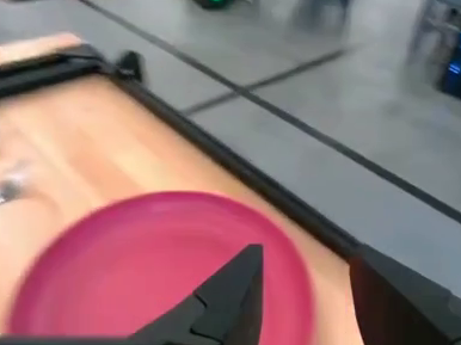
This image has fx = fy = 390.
**Question:** Lateral offset direction of the plate seen at (129, 262) relative to the TCP: left or right?
**Answer:** Left

**Question:** Tell me the along-axis distance from the gripper's tips to the plate seen at (129, 262). Roughly is fine.
**Answer:** 26 centimetres

